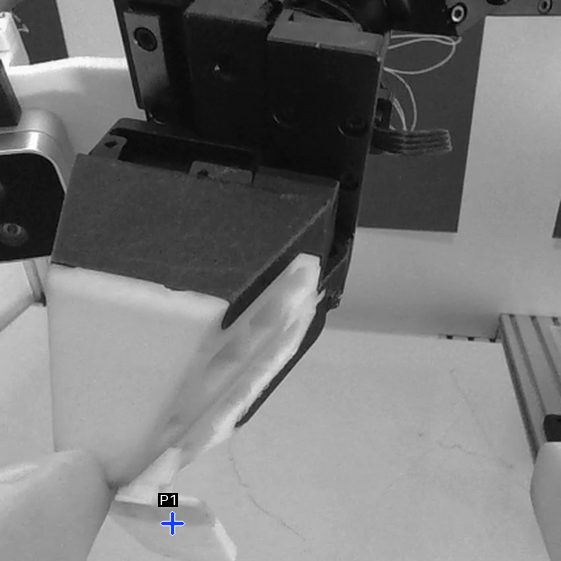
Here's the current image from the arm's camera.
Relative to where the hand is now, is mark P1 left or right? left
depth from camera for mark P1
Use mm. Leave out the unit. 98
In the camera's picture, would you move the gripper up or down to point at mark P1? down
